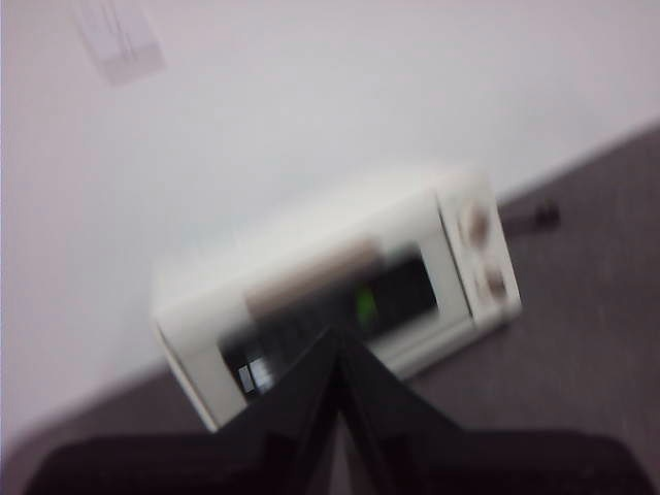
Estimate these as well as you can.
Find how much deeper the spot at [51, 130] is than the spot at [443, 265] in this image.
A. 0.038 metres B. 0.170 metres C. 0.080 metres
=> B
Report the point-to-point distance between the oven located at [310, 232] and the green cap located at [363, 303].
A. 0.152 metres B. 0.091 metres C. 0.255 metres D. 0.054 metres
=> B
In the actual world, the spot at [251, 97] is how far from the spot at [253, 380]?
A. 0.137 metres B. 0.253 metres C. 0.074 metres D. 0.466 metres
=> D
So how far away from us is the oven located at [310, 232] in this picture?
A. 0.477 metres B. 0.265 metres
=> A
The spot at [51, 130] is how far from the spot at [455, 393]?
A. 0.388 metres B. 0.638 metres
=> B
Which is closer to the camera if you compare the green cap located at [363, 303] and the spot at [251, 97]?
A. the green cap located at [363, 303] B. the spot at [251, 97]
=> A
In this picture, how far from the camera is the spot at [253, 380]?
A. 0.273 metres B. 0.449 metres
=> B
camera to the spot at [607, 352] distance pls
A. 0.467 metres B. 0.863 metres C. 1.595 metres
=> A
